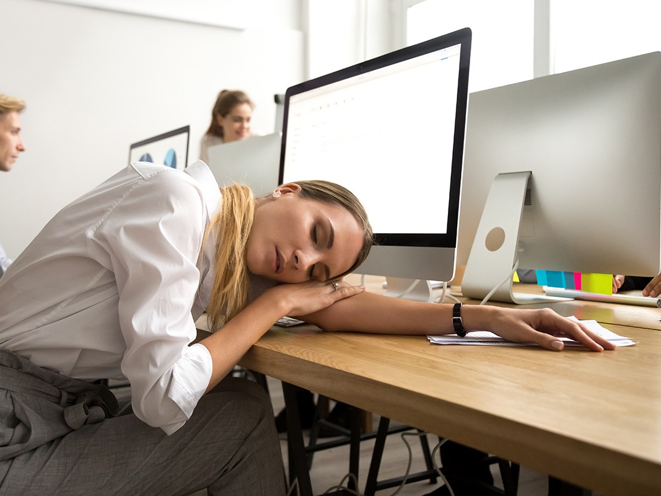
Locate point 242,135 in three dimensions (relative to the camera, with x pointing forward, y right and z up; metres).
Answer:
(3.63, -0.52, 0.67)

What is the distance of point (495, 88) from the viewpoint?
1.37 m

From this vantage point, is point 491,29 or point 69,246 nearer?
point 69,246

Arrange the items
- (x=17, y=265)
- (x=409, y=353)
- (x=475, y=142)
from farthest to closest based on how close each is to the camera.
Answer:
1. (x=475, y=142)
2. (x=17, y=265)
3. (x=409, y=353)

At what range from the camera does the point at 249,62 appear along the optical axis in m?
4.38

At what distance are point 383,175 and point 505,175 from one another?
29 cm

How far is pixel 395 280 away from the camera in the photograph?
1.38 meters

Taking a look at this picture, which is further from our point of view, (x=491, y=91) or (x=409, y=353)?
(x=491, y=91)

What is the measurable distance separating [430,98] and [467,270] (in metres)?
0.40

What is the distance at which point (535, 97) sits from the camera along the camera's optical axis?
1.30 m

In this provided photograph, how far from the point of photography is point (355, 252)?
103 cm

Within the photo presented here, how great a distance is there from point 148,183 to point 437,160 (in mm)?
545

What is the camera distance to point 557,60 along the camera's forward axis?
3297 millimetres

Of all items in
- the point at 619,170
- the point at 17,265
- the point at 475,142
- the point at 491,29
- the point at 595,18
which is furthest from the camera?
the point at 491,29

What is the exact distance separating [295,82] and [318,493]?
10.8 feet

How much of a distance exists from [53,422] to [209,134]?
10.0ft

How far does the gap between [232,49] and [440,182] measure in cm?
353

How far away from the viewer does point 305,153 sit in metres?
1.48

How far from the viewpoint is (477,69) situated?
3.69m

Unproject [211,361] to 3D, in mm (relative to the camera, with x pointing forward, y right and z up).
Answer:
(831, -162, -154)

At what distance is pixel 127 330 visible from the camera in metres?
0.80

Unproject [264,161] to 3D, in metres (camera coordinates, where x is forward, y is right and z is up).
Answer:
(1.91, -0.21, 0.27)
